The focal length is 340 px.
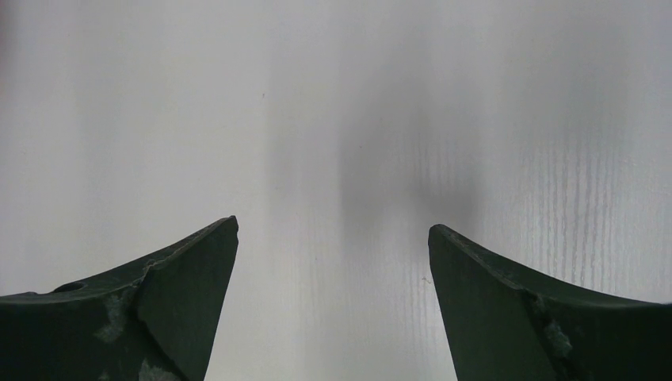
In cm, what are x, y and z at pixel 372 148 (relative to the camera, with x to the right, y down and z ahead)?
(2.4, -3.0, 24.0)

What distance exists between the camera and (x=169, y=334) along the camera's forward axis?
9.1 cm

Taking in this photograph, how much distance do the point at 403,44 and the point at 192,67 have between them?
0.607 feet

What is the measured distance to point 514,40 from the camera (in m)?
0.204

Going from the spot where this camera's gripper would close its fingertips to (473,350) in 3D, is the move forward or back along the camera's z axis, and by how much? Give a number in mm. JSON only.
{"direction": "back", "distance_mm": 49}

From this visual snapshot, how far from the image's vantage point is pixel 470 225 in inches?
8.58

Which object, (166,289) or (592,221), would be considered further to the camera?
(592,221)

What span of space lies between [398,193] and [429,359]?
115mm

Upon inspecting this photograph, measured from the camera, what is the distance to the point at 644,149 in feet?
0.600

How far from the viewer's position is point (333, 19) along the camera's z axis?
247 millimetres

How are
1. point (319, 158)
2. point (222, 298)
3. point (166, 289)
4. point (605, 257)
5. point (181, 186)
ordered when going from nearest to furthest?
1. point (166, 289)
2. point (222, 298)
3. point (605, 257)
4. point (319, 158)
5. point (181, 186)

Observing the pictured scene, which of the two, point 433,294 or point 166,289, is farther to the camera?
point 433,294

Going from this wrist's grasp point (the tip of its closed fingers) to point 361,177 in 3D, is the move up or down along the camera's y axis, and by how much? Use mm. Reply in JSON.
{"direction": "up", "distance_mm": 27}

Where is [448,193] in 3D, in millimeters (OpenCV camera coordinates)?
(72, 1, 222)

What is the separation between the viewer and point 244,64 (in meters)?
0.278

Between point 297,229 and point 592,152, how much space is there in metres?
0.197

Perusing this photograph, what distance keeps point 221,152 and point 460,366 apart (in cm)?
24.4

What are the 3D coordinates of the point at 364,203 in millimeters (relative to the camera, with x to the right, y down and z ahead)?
(19, 8, 244)

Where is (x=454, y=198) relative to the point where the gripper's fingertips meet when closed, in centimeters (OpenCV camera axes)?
(7.8, -1.3, 7.1)

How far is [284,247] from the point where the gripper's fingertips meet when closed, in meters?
0.130

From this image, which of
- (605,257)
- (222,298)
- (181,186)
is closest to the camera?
(222,298)

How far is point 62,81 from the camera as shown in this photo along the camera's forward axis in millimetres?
369

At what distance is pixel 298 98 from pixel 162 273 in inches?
7.70

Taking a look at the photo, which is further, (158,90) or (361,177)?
(158,90)

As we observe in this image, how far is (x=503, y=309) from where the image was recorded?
8.3 centimetres

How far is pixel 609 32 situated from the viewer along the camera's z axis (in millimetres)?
186

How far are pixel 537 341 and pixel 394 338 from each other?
0.609 feet
